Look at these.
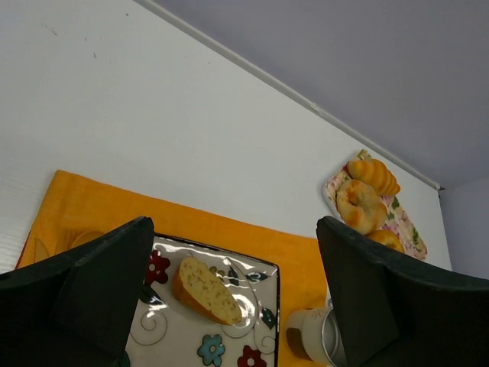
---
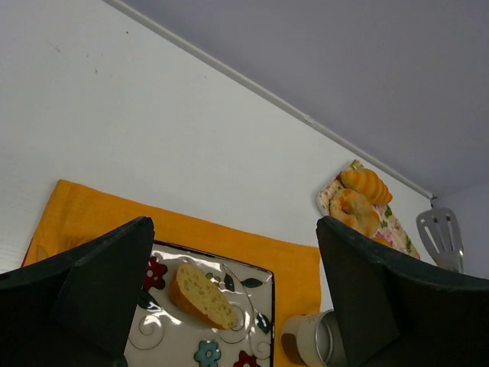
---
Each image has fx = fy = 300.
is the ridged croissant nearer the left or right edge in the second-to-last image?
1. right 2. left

1.

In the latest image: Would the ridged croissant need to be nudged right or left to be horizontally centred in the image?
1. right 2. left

2.

